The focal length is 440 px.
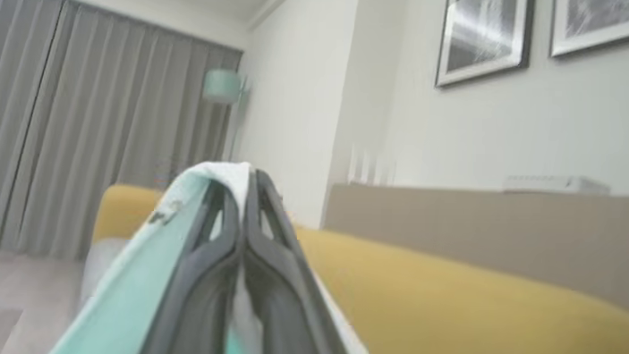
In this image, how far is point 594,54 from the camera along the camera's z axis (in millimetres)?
1396

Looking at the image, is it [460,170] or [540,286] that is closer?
[540,286]

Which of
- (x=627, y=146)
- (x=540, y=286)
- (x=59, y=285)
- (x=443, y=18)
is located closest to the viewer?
(x=540, y=286)

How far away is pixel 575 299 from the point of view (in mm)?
823

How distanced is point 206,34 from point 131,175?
1.379m

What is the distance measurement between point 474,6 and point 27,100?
10.051ft

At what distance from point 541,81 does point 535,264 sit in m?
0.695

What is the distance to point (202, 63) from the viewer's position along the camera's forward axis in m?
3.697

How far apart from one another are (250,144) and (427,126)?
1530mm

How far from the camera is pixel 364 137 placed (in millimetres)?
2134

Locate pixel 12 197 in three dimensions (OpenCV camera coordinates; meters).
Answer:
(-2.264, 0.162, 2.962)

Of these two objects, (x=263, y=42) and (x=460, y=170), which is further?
(x=263, y=42)

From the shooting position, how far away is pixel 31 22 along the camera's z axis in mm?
3019

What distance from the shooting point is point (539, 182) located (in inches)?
46.31

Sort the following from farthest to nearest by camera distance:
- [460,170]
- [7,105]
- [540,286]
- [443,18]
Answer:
[7,105], [443,18], [460,170], [540,286]

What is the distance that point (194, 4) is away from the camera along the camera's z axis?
3.592 metres

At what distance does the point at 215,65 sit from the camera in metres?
3.755

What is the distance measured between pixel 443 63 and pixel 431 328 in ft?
4.194

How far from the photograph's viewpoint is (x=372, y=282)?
1.136m

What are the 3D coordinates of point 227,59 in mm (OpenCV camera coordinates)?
(-779, -1063, 3819)

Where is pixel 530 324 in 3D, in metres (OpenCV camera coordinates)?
(0.347, 0.241, 0.787)

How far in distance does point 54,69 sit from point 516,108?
124.51 inches

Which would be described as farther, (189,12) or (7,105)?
(189,12)
